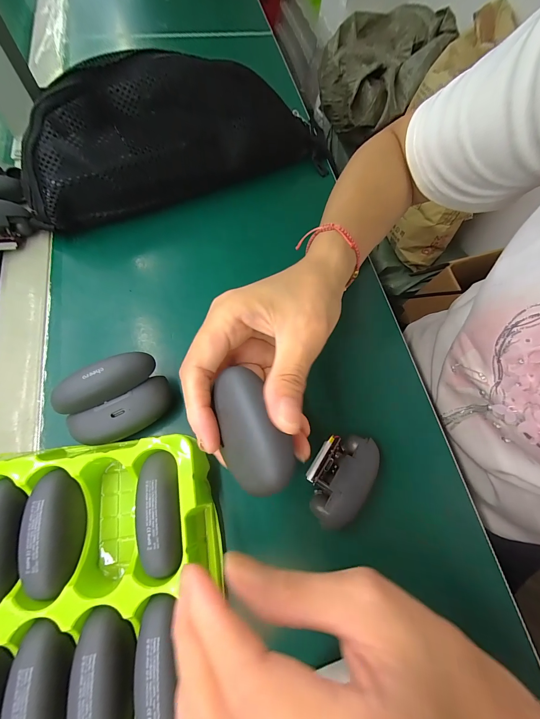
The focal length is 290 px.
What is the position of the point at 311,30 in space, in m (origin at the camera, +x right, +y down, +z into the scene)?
(0.177, -1.391, 1.207)

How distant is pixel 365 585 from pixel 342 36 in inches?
54.16

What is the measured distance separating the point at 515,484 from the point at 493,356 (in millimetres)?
158

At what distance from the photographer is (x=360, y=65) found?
86.9cm

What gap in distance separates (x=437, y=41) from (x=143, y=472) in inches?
47.79

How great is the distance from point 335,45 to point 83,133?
1.115m

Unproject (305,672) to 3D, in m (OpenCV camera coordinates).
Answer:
(0.012, 0.103, 0.093)

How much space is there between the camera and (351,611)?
0.370 ft

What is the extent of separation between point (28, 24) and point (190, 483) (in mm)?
626

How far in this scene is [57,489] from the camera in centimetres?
16.8

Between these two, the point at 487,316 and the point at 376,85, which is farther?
the point at 376,85

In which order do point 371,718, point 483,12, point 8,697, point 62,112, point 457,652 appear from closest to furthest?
point 371,718 < point 457,652 < point 8,697 < point 62,112 < point 483,12

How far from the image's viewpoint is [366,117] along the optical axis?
888 millimetres

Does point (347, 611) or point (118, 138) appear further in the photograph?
point (118, 138)

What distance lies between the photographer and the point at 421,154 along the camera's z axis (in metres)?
0.245

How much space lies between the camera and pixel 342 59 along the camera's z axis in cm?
87.6

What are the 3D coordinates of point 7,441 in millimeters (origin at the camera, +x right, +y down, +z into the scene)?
(-186, 58, 202)

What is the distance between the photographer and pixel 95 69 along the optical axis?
0.758 ft

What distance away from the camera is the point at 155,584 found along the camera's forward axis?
0.156 meters

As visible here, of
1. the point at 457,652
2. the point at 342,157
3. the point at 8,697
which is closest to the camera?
the point at 457,652

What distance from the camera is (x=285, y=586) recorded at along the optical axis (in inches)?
4.72

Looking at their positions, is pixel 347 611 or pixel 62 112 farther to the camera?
pixel 62 112

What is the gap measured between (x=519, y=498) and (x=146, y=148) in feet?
1.641
